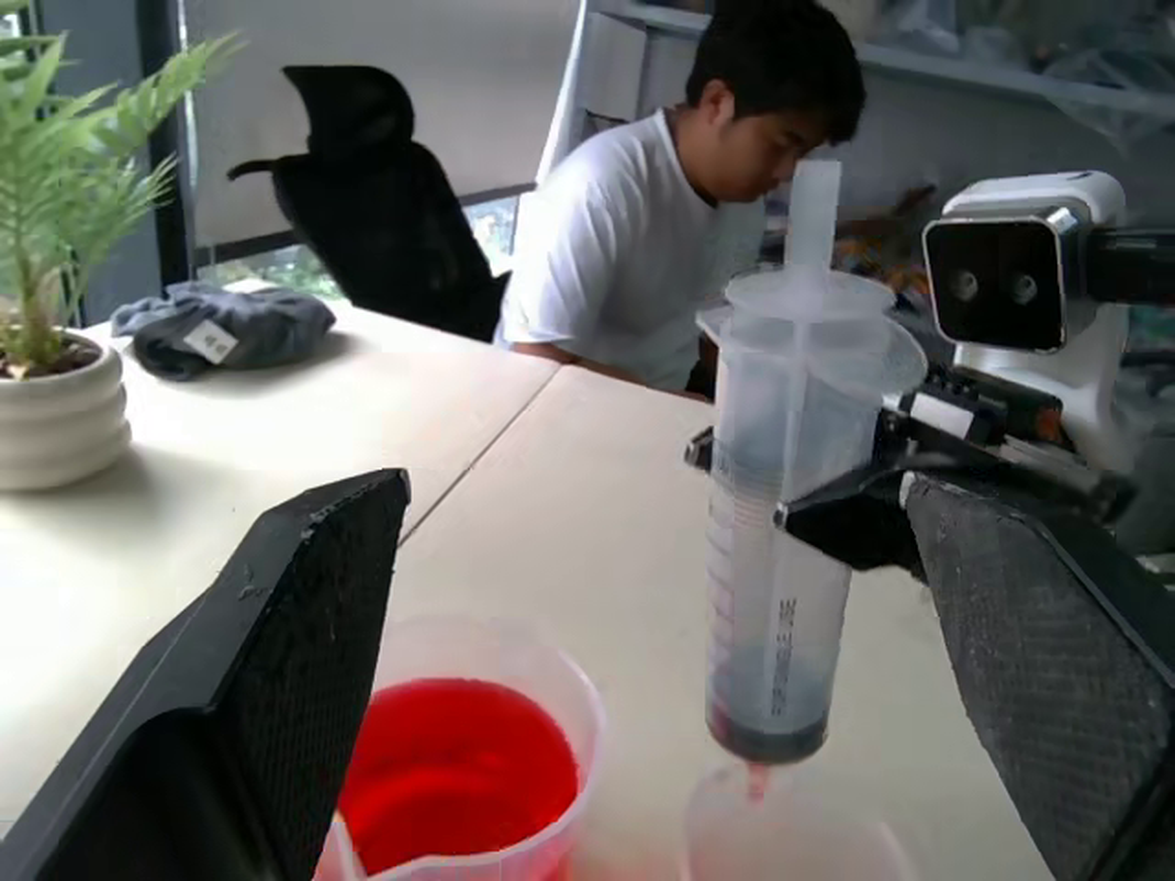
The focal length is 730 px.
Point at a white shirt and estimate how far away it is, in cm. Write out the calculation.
Location: (621, 248)
Edge pixels: (604, 361), (668, 128)
Apparent size = sqrt((668 - 604)^2 + (361 - 128)^2) = 242 px
True size ≈ 33.7 cm
Depth = focal length * true size / apparent size = 730 * 33.7 / 242 = 101.7 cm
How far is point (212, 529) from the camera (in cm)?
43.4
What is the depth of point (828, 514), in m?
0.181
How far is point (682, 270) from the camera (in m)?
1.059
